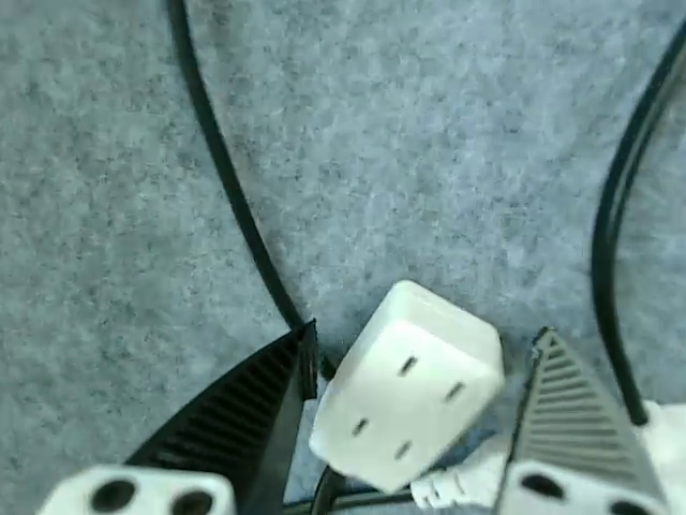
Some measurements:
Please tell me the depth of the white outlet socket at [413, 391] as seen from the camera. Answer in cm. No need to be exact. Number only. 12
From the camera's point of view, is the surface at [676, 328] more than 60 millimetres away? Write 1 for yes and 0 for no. 1
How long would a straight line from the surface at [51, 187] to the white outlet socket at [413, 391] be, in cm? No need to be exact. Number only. 12
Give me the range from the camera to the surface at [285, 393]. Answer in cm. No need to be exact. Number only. 10
